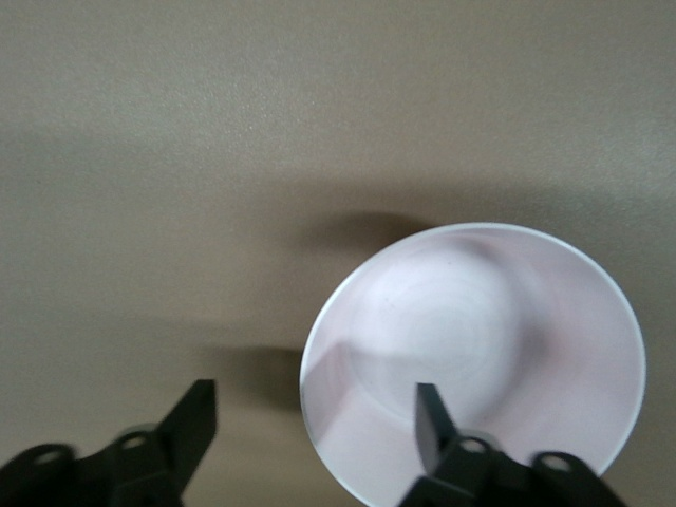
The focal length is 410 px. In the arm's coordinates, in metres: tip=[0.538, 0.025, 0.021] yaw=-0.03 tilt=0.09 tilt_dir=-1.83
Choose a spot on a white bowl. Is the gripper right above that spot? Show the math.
White bowl: pixel (499, 314)
Going straight down, the gripper lands at: (315, 412)
Error right in the image ≈ 0.080 m
Error up in the image ≈ 0.032 m
Image right, in the arm's axes = (cos(yaw), sin(yaw)) = (cos(-0.03), sin(-0.03)) = (1.000, -0.030)
Image up, in the arm's axes = (-sin(yaw), cos(yaw)) = (0.030, 1.000)
Move = error right · image right + error up · image up = 0.080 · (1.000, -0.030) + 0.032 · (0.030, 1.000) = (0.081, 0.030) m
New position = tip + move = (0.538, 0.025) + (0.081, 0.030) = (0.619, 0.055) m
Distance to move = √(0.081² + 0.030²) = 0.086 m
Lined up (within 0.02 m)? 0.086 ≥ 0.02, so no
